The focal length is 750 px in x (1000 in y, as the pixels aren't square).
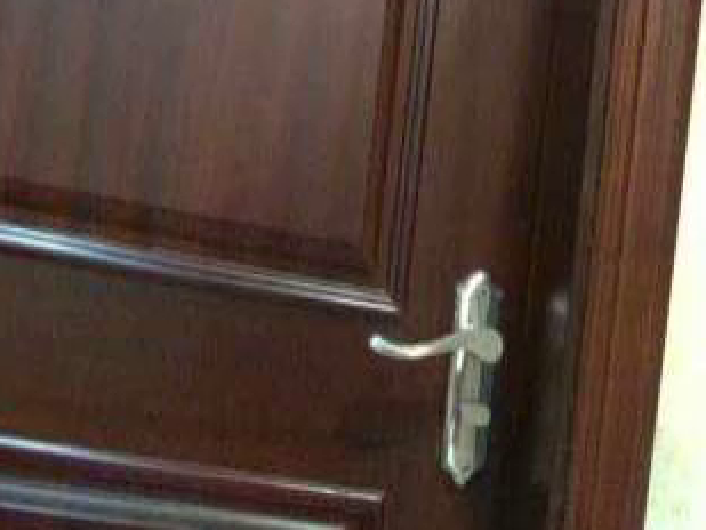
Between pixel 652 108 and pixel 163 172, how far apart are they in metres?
0.409

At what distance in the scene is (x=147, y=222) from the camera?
65.6cm

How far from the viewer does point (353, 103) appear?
0.678 metres

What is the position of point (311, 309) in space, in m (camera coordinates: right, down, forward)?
(-0.036, 0.029, 0.666)

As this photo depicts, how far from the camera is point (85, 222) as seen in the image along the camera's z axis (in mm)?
650

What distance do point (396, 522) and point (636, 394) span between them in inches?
8.88

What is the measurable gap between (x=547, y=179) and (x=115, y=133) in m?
0.381

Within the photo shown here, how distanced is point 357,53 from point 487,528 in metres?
0.345

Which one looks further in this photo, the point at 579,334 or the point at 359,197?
the point at 359,197

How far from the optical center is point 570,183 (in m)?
0.635

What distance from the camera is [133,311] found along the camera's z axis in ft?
2.131

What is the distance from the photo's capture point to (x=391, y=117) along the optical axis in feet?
2.236

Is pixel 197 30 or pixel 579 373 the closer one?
pixel 579 373

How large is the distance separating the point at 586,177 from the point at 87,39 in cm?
43.2

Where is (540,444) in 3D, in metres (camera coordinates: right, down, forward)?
(0.159, 0.114, 0.630)

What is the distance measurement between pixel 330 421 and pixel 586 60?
32.1 cm

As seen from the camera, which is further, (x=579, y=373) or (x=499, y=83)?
(x=499, y=83)

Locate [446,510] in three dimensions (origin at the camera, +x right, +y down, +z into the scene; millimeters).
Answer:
(86, 168, 677)

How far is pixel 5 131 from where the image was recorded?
2.114 ft

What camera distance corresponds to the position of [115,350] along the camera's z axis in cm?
64.7

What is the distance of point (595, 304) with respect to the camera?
0.593m
